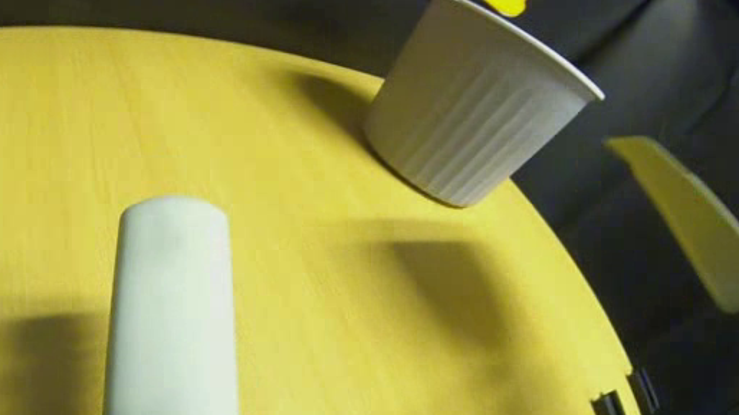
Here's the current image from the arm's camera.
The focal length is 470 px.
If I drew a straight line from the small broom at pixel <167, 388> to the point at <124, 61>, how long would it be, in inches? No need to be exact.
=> Close to 18 in.
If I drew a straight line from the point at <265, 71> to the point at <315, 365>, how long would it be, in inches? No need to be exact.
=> Close to 17 in.
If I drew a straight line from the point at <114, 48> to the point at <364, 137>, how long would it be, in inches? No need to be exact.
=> Close to 12 in.
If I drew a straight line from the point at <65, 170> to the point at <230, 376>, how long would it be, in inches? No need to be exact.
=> Close to 10 in.
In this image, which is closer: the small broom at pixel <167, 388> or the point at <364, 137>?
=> The closer one is the small broom at pixel <167, 388>.
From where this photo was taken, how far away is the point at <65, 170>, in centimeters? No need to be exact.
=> Approximately 27 cm.
